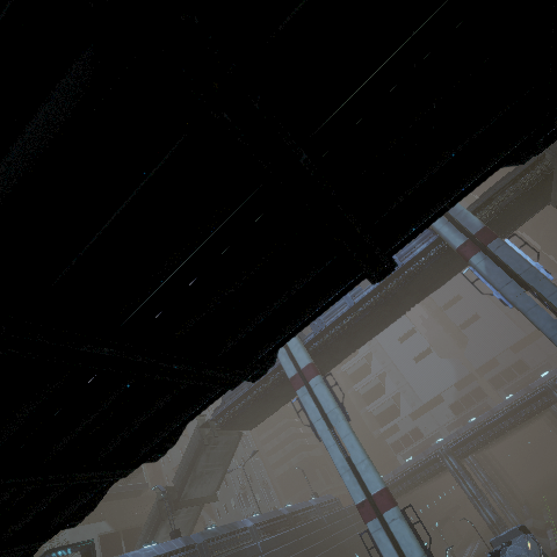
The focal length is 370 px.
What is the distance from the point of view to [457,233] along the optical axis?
2342 cm

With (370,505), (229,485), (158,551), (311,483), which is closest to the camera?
(370,505)

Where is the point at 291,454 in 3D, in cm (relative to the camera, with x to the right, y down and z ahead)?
(296, 3795, 7592)

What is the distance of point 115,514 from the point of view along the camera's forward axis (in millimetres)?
41140

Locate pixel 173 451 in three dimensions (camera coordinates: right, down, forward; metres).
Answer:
(-17.62, 29.66, 60.41)

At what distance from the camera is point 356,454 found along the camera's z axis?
21815 mm

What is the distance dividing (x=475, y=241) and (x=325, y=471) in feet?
224

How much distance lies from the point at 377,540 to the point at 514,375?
6986 centimetres

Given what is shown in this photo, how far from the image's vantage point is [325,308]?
3.11m

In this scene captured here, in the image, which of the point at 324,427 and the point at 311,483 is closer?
the point at 324,427

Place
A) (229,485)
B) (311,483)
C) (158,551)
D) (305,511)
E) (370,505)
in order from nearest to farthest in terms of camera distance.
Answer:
(370,505) → (158,551) → (305,511) → (229,485) → (311,483)

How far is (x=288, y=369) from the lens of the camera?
2651 centimetres

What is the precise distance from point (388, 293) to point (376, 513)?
1394 cm

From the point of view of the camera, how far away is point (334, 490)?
70.6 meters

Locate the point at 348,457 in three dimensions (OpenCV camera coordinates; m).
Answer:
(4.37, 11.20, 21.92)

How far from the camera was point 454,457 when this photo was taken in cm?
4178

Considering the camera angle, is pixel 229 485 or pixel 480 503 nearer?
pixel 480 503

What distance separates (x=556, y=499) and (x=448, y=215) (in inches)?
2556

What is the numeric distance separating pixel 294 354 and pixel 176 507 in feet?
54.0

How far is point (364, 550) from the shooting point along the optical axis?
39.1 m

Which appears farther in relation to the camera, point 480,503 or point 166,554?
point 480,503

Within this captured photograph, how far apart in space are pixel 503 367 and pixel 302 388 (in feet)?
225

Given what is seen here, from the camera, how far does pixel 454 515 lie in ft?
218
